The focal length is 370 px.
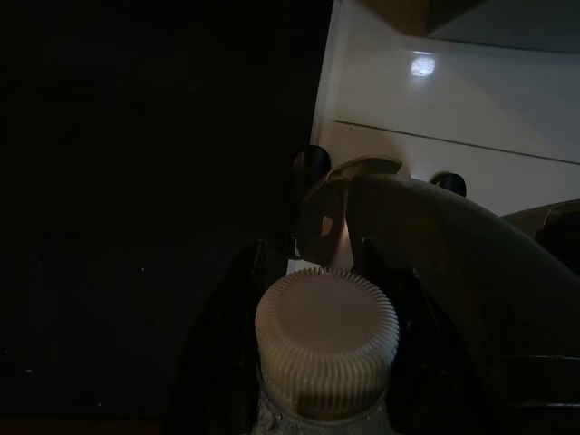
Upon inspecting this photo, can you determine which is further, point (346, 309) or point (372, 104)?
point (372, 104)

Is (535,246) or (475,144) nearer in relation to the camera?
(535,246)

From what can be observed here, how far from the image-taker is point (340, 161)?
609 mm

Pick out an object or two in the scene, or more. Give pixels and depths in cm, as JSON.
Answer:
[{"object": "bottle", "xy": [327, 349], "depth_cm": 6.6}]

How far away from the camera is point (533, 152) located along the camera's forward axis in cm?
63.3

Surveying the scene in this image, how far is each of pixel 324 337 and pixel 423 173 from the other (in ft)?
2.006

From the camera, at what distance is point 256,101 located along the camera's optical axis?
0.583m

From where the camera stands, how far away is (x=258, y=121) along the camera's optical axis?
0.593 metres

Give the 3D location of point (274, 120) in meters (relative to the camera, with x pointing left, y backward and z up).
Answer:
(0.030, -0.594, 0.153)

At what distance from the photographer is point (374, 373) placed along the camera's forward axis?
6.6 centimetres

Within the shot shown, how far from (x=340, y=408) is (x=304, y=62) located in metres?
0.571

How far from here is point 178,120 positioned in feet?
1.926

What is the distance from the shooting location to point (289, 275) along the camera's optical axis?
82 millimetres

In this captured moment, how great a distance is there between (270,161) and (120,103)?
254 mm

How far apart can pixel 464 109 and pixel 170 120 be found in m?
0.479

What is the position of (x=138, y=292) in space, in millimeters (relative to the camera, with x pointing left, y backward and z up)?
(274, -648, -137)

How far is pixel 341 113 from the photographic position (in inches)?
23.31

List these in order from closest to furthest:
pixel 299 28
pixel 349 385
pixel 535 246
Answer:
pixel 349 385, pixel 535 246, pixel 299 28
